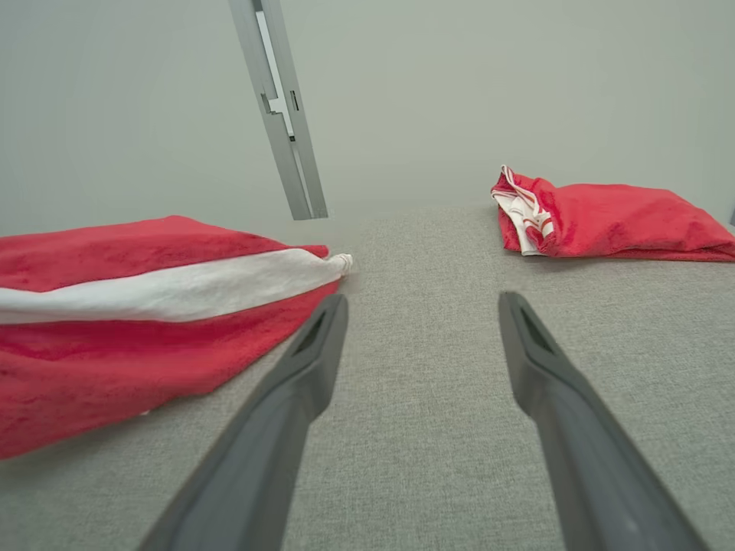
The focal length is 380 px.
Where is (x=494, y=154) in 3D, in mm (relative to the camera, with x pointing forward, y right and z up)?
(735, 256, 243)

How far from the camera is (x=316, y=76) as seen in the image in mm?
693

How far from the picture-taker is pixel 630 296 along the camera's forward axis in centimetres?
27.3

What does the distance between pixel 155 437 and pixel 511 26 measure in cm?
75.3

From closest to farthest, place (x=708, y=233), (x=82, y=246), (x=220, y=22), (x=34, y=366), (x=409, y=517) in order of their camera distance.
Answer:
(x=409, y=517), (x=34, y=366), (x=82, y=246), (x=708, y=233), (x=220, y=22)

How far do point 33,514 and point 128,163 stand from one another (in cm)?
74.7

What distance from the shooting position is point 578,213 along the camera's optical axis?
0.33m

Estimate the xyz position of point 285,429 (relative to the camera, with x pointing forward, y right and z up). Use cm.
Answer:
(7.2, -1.5, -2.9)

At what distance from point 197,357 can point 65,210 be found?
0.83 meters

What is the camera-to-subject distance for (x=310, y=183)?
2.620 ft

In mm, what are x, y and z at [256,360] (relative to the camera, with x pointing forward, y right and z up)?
(281, -78, -61)

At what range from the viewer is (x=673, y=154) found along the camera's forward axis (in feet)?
2.30

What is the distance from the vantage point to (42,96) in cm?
74.4

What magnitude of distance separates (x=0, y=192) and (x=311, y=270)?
3.090 feet

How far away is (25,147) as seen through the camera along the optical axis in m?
0.80

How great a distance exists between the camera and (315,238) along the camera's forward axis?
0.44 m

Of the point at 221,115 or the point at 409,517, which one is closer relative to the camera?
the point at 409,517

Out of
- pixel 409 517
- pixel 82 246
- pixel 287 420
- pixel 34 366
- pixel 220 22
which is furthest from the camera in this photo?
pixel 220 22

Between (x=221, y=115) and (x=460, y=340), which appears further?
(x=221, y=115)

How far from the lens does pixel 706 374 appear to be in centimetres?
20.7

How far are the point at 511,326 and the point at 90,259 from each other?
0.799ft

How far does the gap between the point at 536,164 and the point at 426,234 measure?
0.47m
